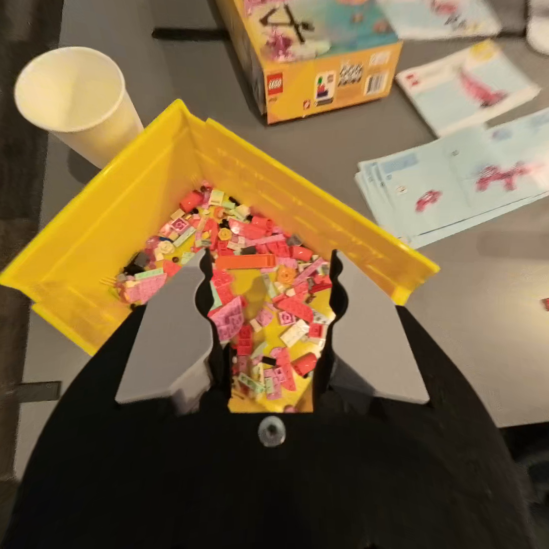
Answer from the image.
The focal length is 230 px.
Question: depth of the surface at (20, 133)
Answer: approx. 107.6 cm

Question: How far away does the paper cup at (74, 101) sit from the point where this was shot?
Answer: approx. 23.8 cm

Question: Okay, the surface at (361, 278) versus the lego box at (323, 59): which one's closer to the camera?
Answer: the surface at (361, 278)

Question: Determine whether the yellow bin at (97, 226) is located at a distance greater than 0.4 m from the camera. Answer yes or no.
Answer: no

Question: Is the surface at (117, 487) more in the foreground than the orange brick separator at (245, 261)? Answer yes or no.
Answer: yes

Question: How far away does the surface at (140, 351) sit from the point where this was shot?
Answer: approx. 7.2 cm

